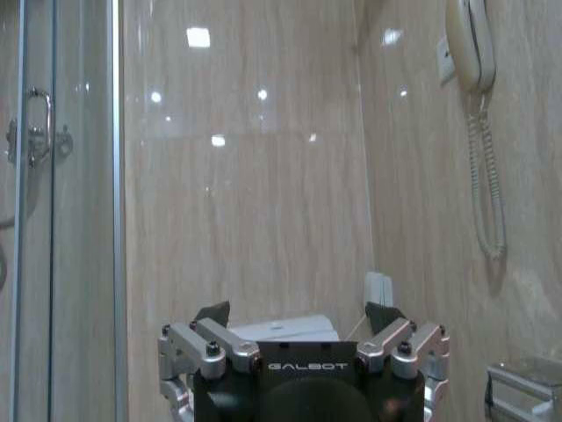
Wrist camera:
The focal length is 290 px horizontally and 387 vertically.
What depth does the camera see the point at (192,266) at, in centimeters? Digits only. 117.5
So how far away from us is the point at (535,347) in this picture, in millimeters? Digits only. 588
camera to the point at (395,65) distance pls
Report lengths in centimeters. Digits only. 107.0
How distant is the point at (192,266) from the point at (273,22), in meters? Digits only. 0.918
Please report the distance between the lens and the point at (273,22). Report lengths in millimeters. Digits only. 1346
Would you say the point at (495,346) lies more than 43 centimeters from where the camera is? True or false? true
